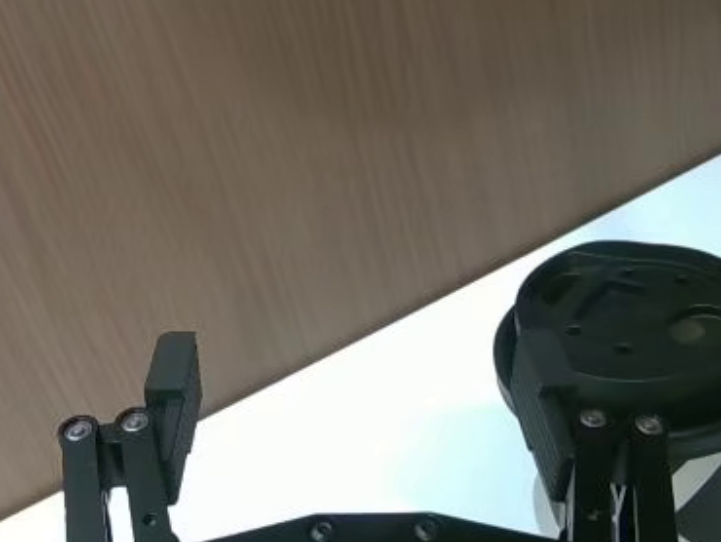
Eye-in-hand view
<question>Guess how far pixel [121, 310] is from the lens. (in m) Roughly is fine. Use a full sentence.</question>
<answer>Pixel [121, 310] appears at a camera distance of 0.38 m.</answer>
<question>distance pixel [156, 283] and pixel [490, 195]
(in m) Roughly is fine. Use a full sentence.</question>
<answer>The estimated distance from pixel [490, 195] to pixel [156, 283] is 0.20 m.</answer>
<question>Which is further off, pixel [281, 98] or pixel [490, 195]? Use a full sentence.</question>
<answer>For pixel [281, 98] versus pixel [490, 195], the deeper object is pixel [490, 195].</answer>
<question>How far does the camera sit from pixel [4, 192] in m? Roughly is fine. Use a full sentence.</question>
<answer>The distance between the lens and pixel [4, 192] is 0.33 m.</answer>
